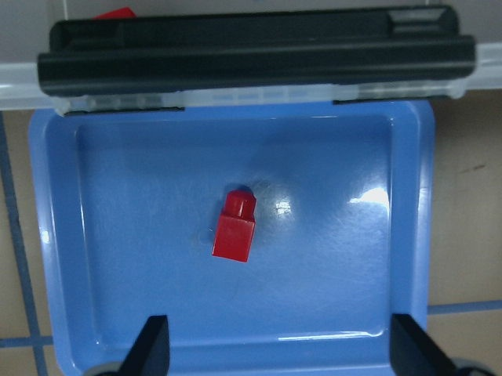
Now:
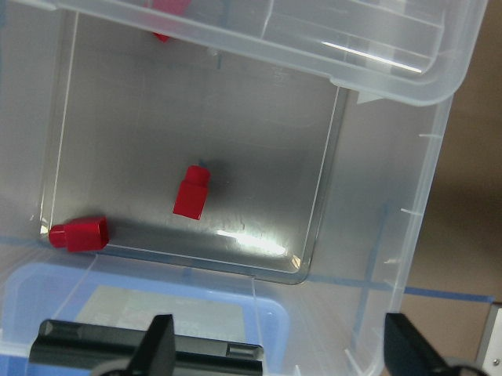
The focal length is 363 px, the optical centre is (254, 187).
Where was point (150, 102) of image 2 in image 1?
out of view
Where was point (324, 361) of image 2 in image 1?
out of view
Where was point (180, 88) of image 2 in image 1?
out of view
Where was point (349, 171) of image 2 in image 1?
out of view
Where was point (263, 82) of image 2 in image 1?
out of view
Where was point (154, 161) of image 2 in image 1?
out of view
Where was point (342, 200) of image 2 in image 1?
out of view
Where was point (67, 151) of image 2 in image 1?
out of view
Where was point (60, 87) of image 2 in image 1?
out of view
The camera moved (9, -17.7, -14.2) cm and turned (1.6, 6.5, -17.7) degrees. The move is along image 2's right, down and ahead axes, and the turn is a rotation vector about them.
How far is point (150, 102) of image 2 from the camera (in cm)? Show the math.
Same point in image 1: out of view, so can't triangulate
Depth ≈ 41.7 cm
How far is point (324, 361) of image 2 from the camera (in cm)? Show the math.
Same point in image 1: out of view, so can't triangulate
Depth ≈ 33.1 cm
